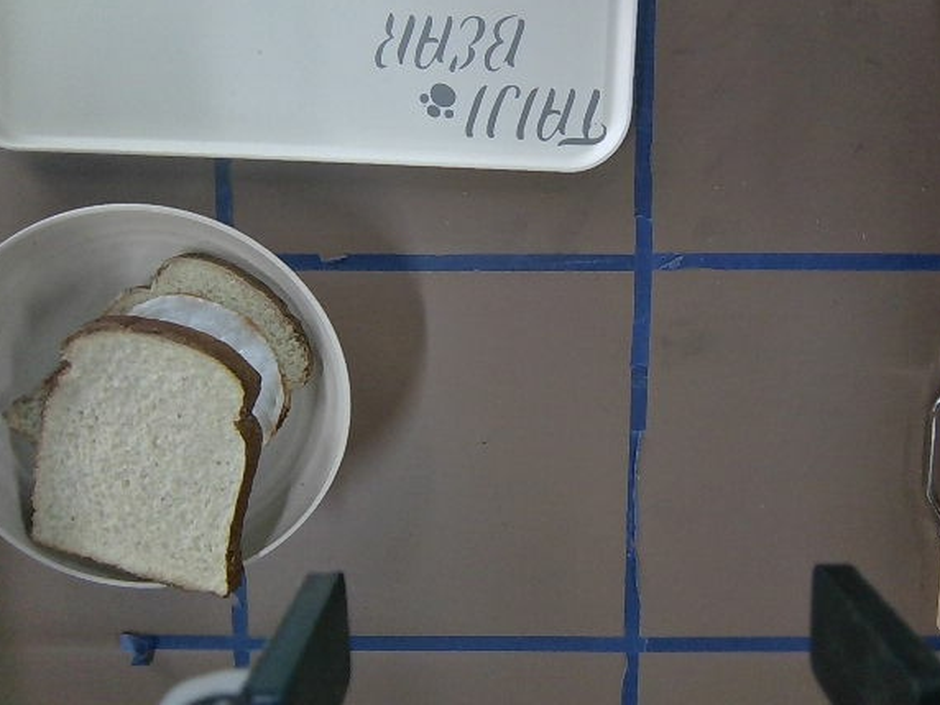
[request] Jaw opening for the bread near <150, 434>? Roughly is fine.
[reply] 4 inches
[request] Could you estimate how far the bread near <150, 434> is from the camera? Roughly is fine.
[reply] 14 inches
